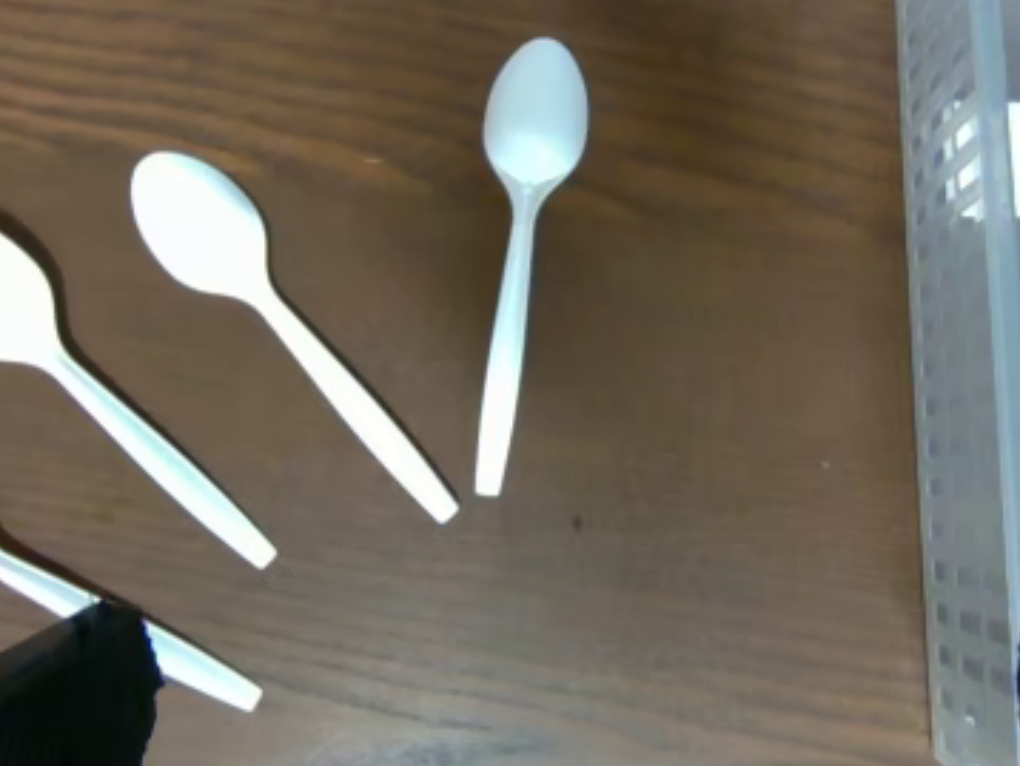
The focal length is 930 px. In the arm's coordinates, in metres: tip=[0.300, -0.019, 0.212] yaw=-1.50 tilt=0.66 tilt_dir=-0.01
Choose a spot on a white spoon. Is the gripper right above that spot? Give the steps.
White spoon: at (192, 209)
Spot straight below the gripper: (530, 561)
Offset right in the picture ≈ -0.121 m
Offset up in the picture ≈ 0.120 m
Picture right, in the arm's axes = (cos(yaw), sin(yaw)) = (cos(-1.50), sin(-1.50)) = (0.071, -0.997)
Picture up, in the arm's axes = (-sin(yaw), cos(yaw)) = (0.997, 0.071)
Move = offset right * picture right + offset up * picture up = -0.121 * (0.071, -0.997) + 0.120 * (0.997, 0.071) = (0.111, 0.129) m
Target = tip + move = (0.300, -0.019) + (0.111, 0.129) = (0.411, 0.110) m
Length of the move = sqrt(0.111^2 + 0.129^2) = 0.170 m
Lined up (within 0.02 m)? 0.170 >= 0.02, so no
